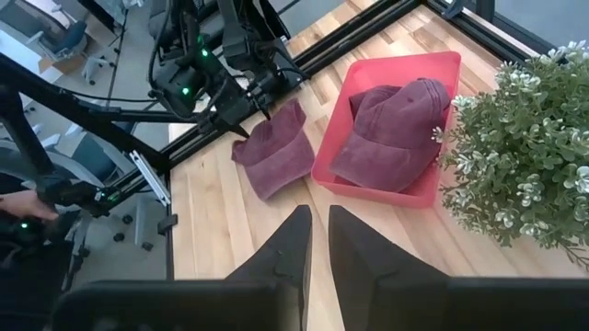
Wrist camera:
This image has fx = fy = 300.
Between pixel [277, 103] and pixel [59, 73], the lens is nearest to pixel [277, 103].
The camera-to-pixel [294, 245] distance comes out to 7.3 cm.
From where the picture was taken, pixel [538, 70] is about 25.3 cm away.
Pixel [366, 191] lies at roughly 43.4 cm from the camera.
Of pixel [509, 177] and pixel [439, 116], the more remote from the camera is pixel [439, 116].
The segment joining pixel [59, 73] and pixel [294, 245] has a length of 570.5 cm.
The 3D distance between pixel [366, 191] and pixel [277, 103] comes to 36.4 cm.
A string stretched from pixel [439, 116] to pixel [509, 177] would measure 18.2 cm.
